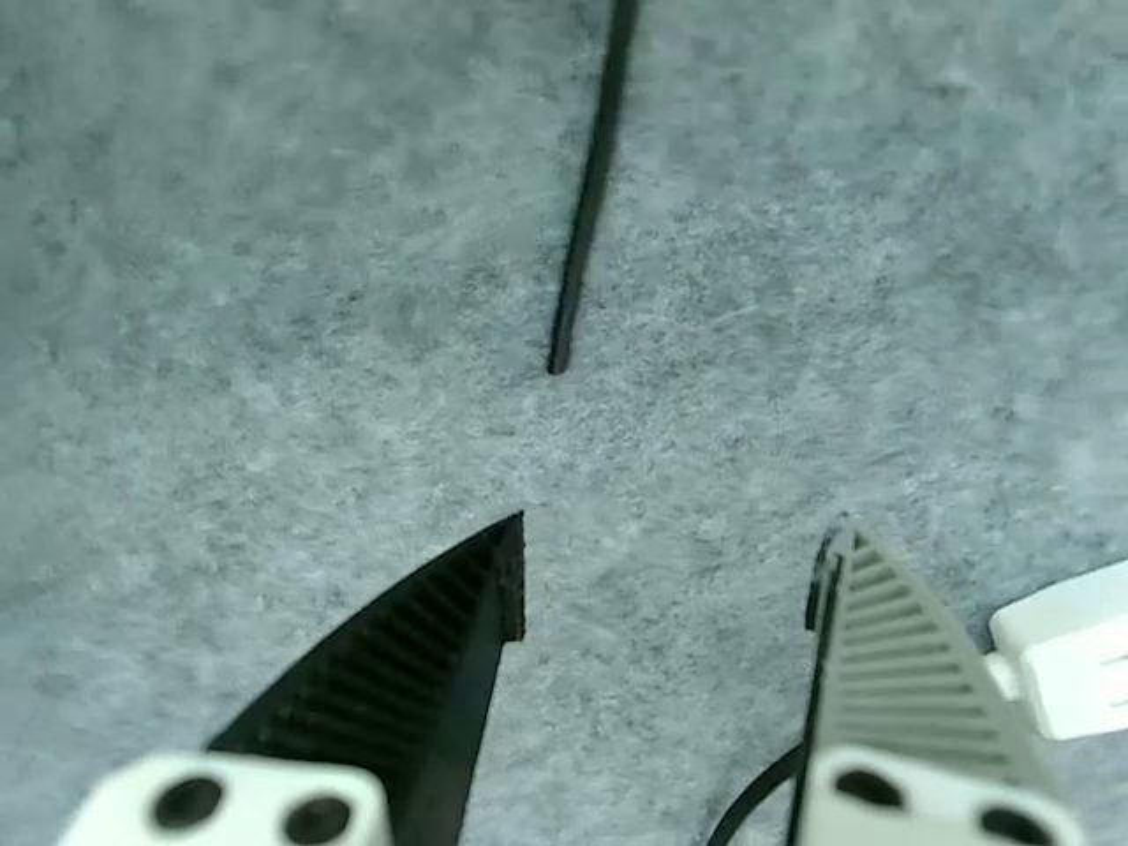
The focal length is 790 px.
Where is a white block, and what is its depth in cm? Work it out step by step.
Pixel: (1065, 653)
Opposite edges: (1056, 584), (1056, 739)
Size in the image = 739 − 584 = 155 px
Actual size ≈ 3.4 cm
Distance from the camera = focal length × actual size ÷ size in the image = 790 × 3.4 ÷ 155 = 17.3 cm
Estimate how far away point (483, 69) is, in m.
0.133
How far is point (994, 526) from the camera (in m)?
0.175
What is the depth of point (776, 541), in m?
0.177
